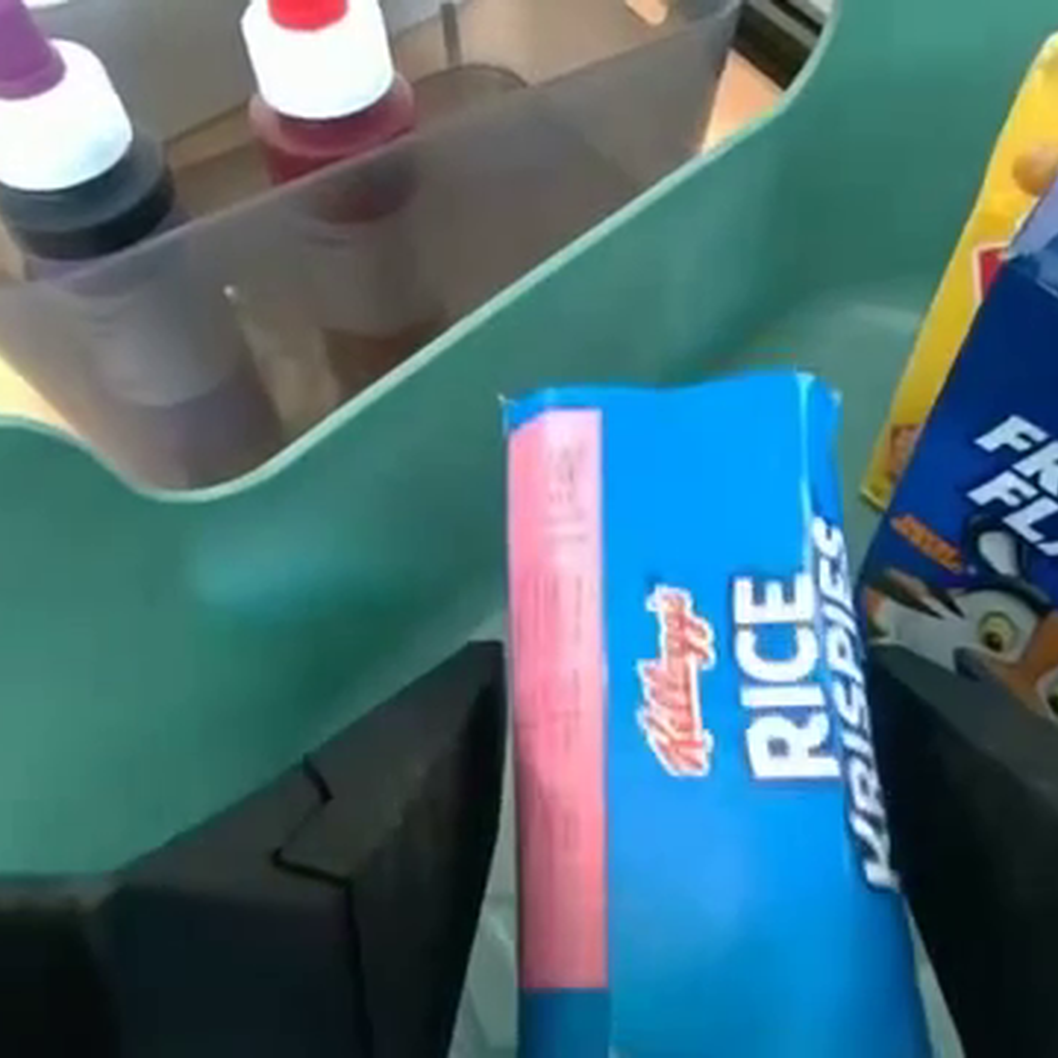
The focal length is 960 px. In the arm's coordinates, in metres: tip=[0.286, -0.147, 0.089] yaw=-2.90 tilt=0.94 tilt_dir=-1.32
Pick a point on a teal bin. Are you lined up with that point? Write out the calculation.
Teal bin: pixel (51, 633)
Spot straight below the gripper: (695, 684)
Gap right in the picture ≈ -0.087 m
Gap up in the picture ≈ 0.014 m
Picture right, in the arm's axes = (cos(yaw), sin(yaw)) = (cos(-2.90), sin(-2.90)) = (-0.971, -0.239)
Picture up, in the arm's axes = (-sin(yaw), cos(yaw)) = (0.239, -0.971)
Move = gap right × picture right + gap up × picture up = -0.087 × (-0.971, -0.239) + 0.014 × (0.239, -0.971) = (0.088, 0.007) m
New position = tip + move = (0.286, -0.147) + (0.088, 0.007) = (0.374, -0.140) m
Length of the move = √(0.088² + 0.007²) = 0.088 m
Lined up (within 0.02 m)? 0.088 ≥ 0.02, so no
